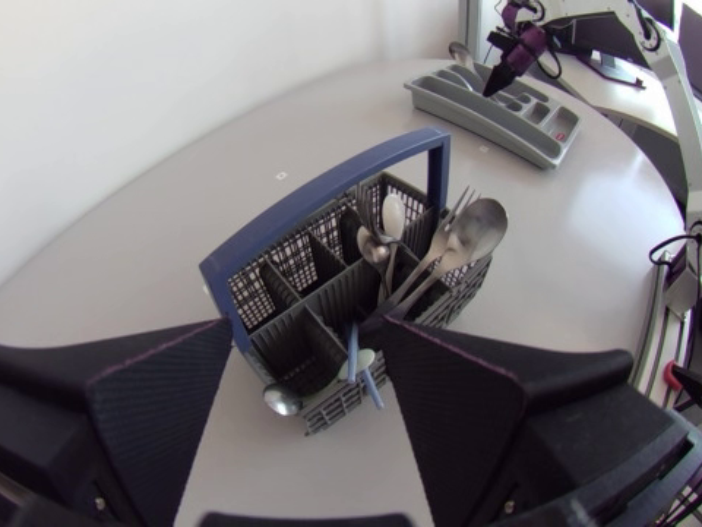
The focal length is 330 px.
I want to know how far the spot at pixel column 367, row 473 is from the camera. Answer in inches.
10.9 in
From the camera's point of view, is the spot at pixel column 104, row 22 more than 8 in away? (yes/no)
yes
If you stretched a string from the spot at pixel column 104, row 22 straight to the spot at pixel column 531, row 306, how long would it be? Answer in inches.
32.3 in
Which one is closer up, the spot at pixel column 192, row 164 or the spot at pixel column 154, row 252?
the spot at pixel column 154, row 252
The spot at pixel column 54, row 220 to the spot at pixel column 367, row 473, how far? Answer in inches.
28.4 in
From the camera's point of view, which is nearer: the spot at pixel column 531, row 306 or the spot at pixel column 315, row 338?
the spot at pixel column 315, row 338
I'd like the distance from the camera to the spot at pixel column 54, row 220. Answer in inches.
18.9 in
